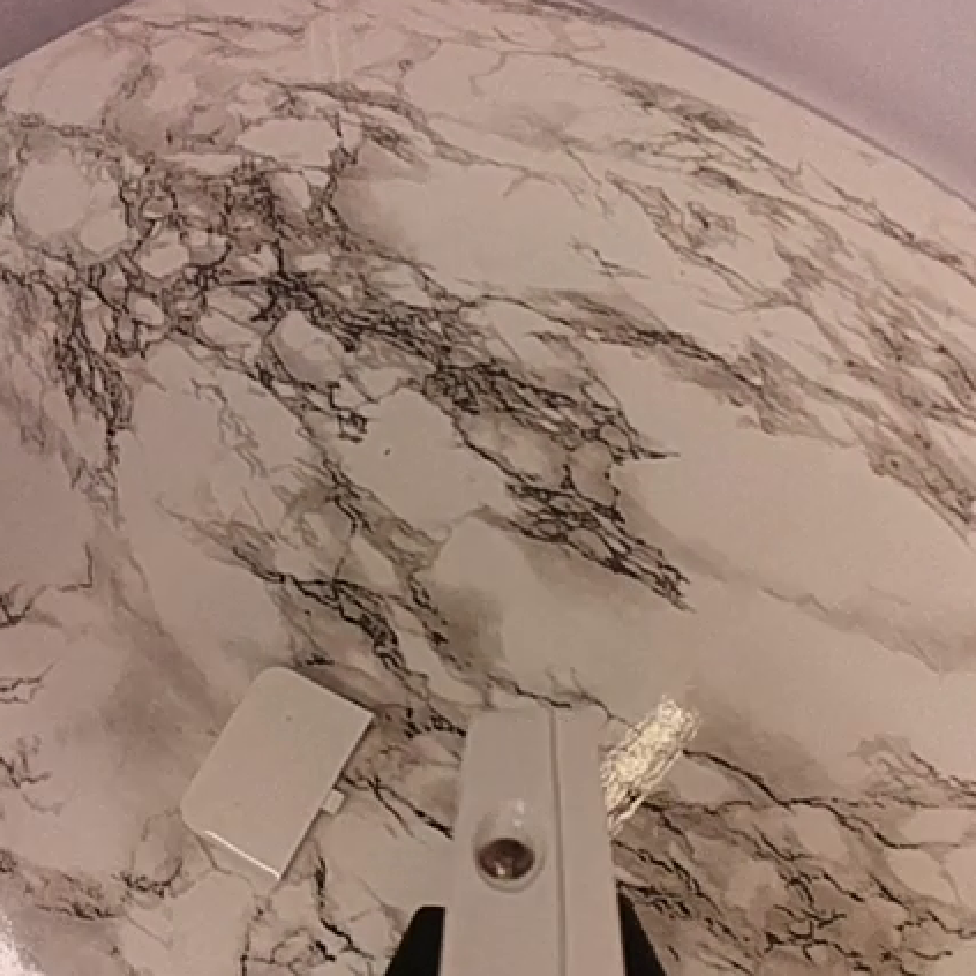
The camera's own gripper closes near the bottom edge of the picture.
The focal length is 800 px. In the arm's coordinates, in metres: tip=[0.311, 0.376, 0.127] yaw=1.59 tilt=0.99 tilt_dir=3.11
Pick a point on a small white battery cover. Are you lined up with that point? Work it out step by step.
Small white battery cover: pixel (287, 744)
Spot straight below the gripper: (514, 929)
Error right in the image ~ -0.052 m
Error up in the image ~ 0.051 m
Image right, in the arm's axes = (cos(yaw), sin(yaw)) = (cos(1.59), sin(1.59)) = (-0.019, 1.000)
Image up, in the arm's axes = (-sin(yaw), cos(yaw)) = (-1.000, -0.019)
Move = error right * image right + error up * image up = -0.052 * (-0.019, 1.000) + 0.051 * (-1.000, -0.019) = (-0.050, -0.053) m
Goal = tip + move = (0.311, 0.376) + (-0.050, -0.053) = (0.261, 0.323) m
Length of the move = sqrt((-0.050)**2 + (-0.053)**2) = 0.073 m
Lined up (within 0.02 m)? 0.073 >= 0.02, so no
